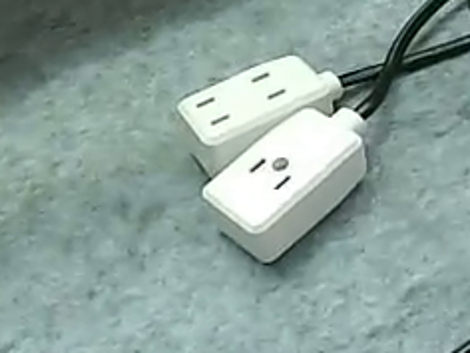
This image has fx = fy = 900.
Input: the white side plug seen at (301, 170) how wide
I need it in centimetres. Digits only.
Output: 3.3
Input: How far into the scene is the white side plug seen at (301, 170), counting from the camera (centimetres)? Digits only.
Output: 28.3
Input: Please tell me how long the white side plug seen at (301, 170) is. I need it in centimetres. Digits only.
Output: 5.7
